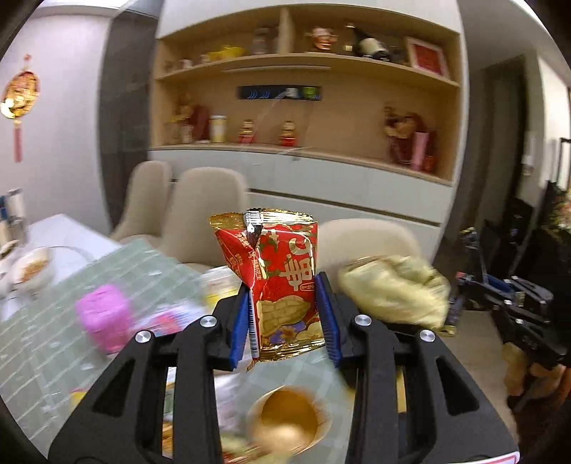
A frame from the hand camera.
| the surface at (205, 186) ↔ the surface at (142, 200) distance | 51.6 cm |
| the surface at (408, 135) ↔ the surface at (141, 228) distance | 157.5 cm |
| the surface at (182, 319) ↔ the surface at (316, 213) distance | 81.1 cm |
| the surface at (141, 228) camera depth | 111.2 cm |
